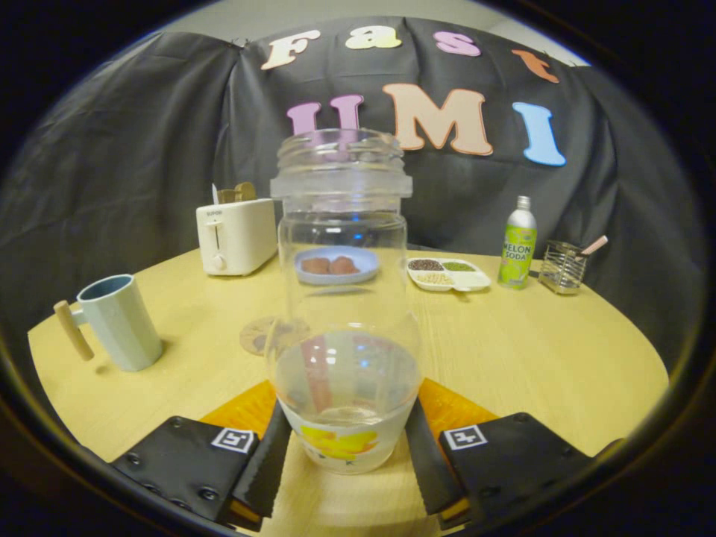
Is the gap between the camera and the surface at (355, 374) smaller than 120 mm? Answer: Yes
I want to know how far the surface at (196, 128) is from the camera. Give it in mm. Number only. Answer: 729
How far does the camera sit from the surface at (179, 355)? Give it in mm. Number only. Answer: 223
